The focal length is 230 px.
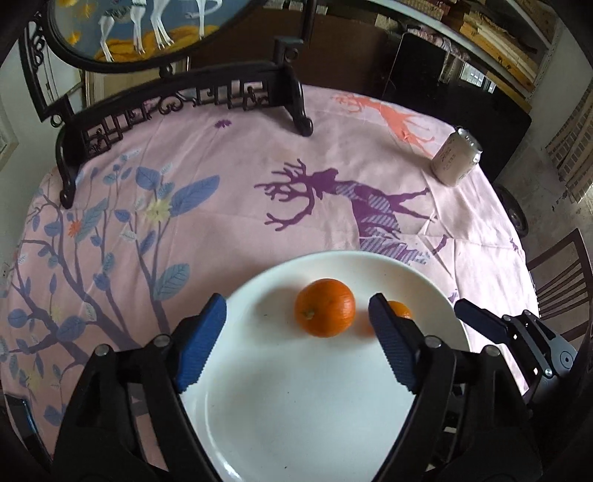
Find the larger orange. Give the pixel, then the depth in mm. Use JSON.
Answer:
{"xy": [324, 308], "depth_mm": 154}

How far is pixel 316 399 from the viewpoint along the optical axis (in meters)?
0.15

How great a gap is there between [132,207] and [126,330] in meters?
0.14

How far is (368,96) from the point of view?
85.1 centimetres

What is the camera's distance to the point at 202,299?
17.8 cm

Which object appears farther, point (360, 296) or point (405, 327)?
point (360, 296)

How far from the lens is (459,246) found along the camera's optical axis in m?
0.25

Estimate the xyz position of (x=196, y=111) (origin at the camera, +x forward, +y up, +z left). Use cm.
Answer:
(31.1, 20.5, 16.6)

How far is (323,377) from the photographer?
0.516 feet

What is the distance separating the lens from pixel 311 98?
1.248 feet

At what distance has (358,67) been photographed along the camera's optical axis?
2.436 feet

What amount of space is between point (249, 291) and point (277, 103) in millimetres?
306

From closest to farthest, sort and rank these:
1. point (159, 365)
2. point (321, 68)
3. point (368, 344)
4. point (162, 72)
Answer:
1. point (159, 365)
2. point (368, 344)
3. point (162, 72)
4. point (321, 68)

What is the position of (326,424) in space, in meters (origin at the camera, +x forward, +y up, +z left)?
(0.137, -0.153, -0.024)

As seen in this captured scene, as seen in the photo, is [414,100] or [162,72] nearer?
[162,72]

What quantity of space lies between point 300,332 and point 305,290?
37 mm

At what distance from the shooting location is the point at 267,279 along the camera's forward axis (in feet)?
0.54

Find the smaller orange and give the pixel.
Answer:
(399,309)

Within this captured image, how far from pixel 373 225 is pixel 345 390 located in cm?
17.2
